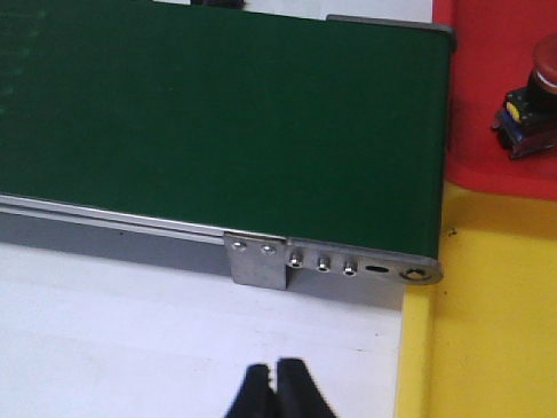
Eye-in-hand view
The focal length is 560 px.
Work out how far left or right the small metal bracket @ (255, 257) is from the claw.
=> For the small metal bracket @ (255, 257): 0.5in to the left.
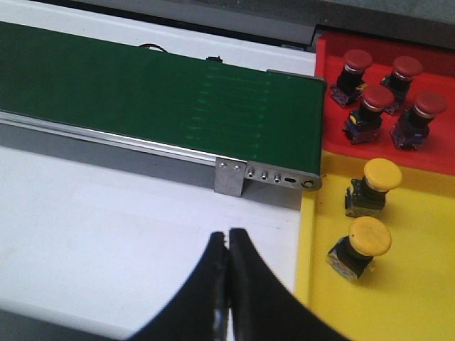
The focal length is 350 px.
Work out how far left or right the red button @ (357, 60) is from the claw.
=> For the red button @ (357, 60): 6.7in to the right.
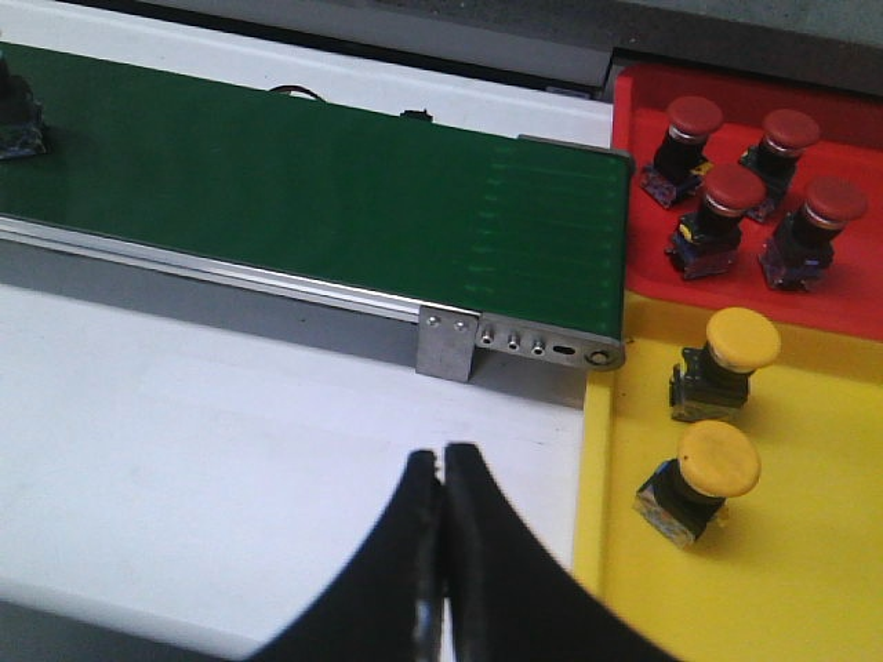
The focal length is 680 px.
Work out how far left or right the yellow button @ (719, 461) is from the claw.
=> For the yellow button @ (719, 461): 5.0in to the right.
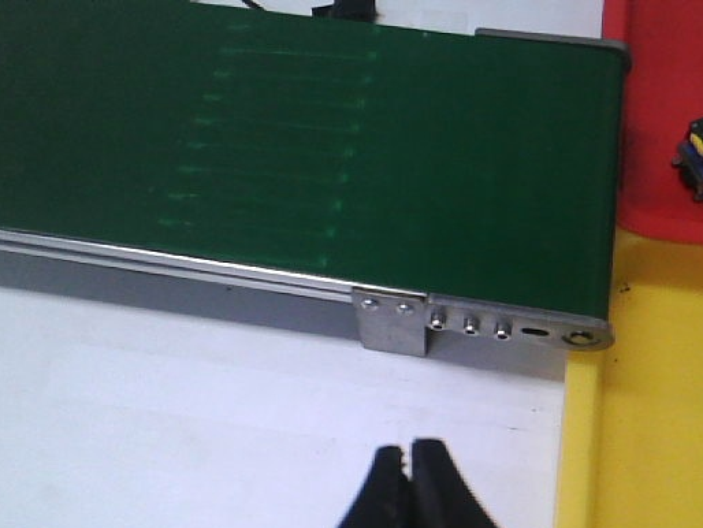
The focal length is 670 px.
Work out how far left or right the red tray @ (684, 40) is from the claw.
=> For the red tray @ (684, 40): 6.7in to the right.
